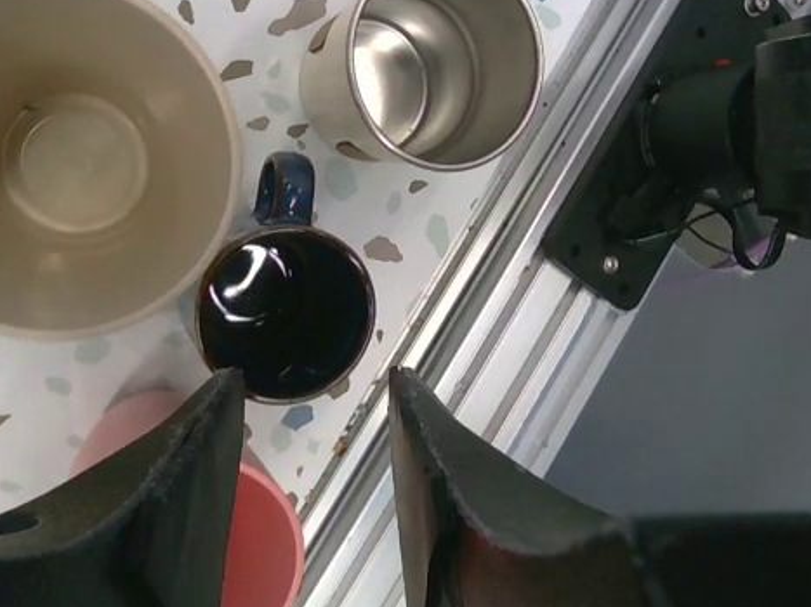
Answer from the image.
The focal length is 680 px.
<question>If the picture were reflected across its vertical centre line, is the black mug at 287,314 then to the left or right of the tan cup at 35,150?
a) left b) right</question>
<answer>a</answer>
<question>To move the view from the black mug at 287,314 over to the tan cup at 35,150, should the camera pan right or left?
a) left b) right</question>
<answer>a</answer>
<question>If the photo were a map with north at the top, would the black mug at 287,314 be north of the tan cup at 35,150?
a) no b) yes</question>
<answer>a</answer>
